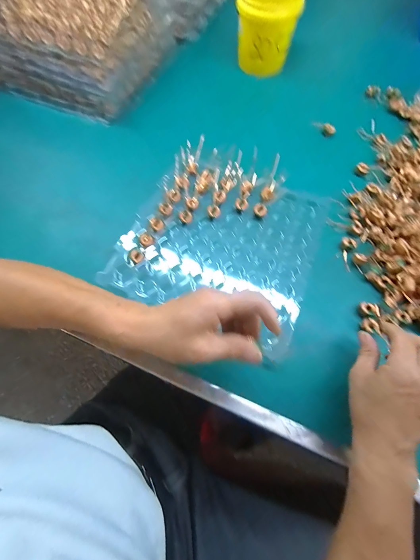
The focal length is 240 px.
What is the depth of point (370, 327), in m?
0.33
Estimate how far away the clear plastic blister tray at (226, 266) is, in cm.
38.3
